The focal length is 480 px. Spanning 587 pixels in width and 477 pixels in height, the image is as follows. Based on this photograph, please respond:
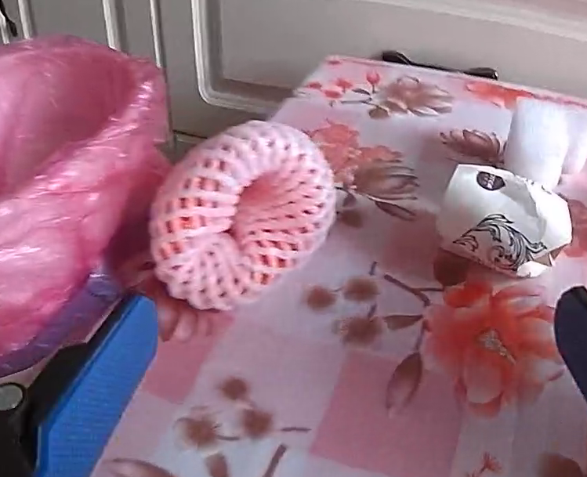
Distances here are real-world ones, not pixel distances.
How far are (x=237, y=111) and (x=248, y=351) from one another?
0.46m

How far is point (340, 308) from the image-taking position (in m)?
0.24

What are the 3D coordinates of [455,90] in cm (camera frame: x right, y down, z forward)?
(15.2, -13.8, 42.2)

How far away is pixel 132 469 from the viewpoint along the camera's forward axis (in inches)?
6.96

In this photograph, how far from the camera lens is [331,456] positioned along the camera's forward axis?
7.14 inches

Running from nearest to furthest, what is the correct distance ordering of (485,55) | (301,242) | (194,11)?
(301,242)
(485,55)
(194,11)

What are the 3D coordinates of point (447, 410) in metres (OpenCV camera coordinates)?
(0.063, 0.076, 0.192)

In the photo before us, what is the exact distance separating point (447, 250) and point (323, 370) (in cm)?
10.4

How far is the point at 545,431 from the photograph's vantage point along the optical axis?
0.18 meters

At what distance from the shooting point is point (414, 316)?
23.2 cm

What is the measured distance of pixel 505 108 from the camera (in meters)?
0.39

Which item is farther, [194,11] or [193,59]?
[193,59]

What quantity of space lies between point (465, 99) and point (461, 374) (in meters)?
0.29

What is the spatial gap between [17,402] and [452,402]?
0.565ft

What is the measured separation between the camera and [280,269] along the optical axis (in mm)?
231

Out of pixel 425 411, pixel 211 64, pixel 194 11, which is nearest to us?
pixel 425 411

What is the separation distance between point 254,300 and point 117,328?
0.476ft

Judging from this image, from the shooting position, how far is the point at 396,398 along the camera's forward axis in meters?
0.20

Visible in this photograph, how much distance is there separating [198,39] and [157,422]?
513 mm

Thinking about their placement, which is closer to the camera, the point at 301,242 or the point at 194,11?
the point at 301,242

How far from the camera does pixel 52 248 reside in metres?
0.21

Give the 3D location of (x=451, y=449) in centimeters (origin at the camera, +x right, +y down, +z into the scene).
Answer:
(6.1, 8.9, 17.9)

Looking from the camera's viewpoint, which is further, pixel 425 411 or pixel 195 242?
pixel 195 242
